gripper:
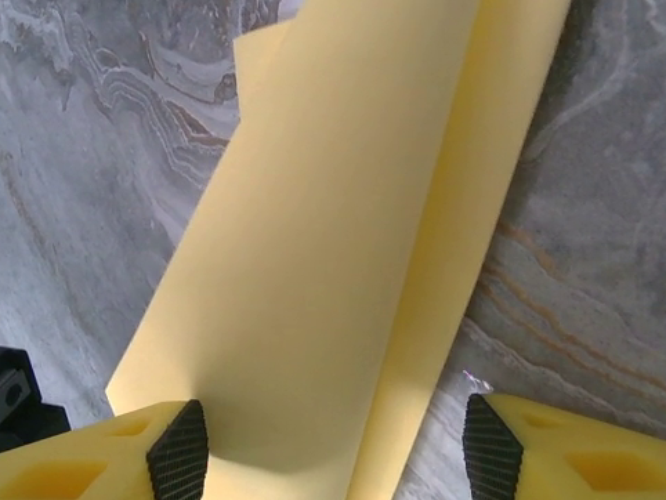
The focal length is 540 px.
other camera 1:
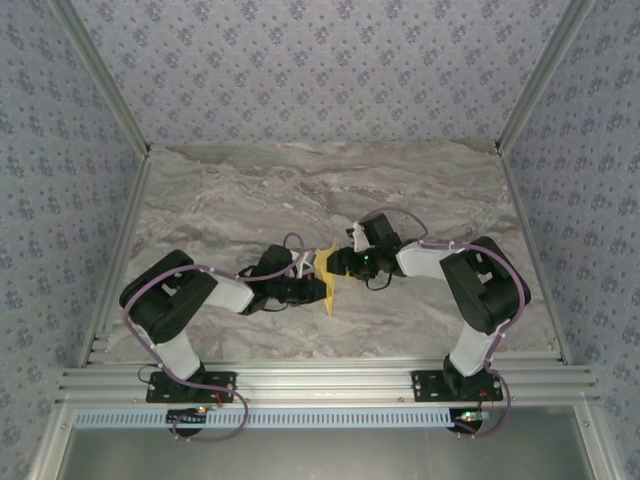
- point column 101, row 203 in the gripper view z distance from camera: 192mm.
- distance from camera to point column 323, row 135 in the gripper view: 82mm.
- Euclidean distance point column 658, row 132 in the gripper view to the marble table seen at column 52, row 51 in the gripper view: 208mm.
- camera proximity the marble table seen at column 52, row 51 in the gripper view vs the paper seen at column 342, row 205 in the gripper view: The paper.
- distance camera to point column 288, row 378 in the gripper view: 95mm.
